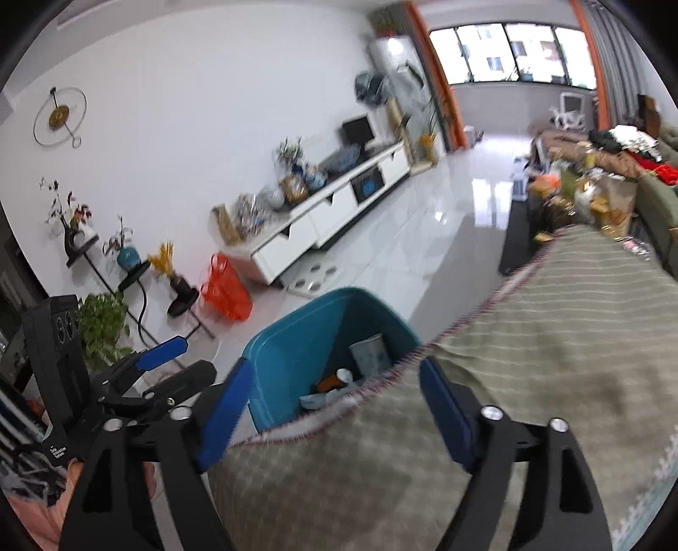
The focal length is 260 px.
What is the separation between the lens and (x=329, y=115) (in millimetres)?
2029

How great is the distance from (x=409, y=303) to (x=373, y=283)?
27.5cm

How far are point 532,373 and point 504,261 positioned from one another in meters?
0.66

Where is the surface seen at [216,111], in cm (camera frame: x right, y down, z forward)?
(-80.0, -121.6, 131.2)

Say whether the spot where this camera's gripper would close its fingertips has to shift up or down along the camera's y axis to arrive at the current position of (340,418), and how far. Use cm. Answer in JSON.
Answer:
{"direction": "down", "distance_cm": 4.8}

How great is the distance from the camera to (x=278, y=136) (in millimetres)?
1716

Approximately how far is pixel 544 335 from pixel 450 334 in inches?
2.94

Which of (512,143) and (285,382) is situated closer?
(285,382)

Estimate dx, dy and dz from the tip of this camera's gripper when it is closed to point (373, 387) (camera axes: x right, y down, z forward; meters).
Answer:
(0.027, 0.031, 0.044)

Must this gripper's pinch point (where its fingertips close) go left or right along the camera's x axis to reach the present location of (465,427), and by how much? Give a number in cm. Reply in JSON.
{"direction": "right", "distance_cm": 3.8}

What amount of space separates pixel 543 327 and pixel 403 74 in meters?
3.29

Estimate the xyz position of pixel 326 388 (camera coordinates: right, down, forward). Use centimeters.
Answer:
(-1.4, 16.3, 41.7)

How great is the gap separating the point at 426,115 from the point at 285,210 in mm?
2220

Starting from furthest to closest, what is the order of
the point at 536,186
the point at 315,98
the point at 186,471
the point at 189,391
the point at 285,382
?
the point at 315,98 > the point at 536,186 > the point at 285,382 > the point at 189,391 > the point at 186,471

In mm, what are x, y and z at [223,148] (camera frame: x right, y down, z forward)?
(-744, -960, 1436)

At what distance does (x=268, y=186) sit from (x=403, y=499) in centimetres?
191.0

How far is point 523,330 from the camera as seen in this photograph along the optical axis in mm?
151

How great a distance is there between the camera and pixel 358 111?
2.29 meters

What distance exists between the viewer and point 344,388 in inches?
15.05

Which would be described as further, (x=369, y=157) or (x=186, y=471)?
(x=369, y=157)

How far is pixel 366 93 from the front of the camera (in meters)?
2.21

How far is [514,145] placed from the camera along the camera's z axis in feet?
8.24

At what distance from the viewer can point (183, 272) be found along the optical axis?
1.42 meters

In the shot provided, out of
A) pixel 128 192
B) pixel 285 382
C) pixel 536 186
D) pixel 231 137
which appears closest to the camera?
pixel 285 382

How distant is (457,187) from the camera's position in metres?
2.02

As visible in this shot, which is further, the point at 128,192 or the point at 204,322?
the point at 204,322

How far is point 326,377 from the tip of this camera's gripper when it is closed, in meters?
0.32
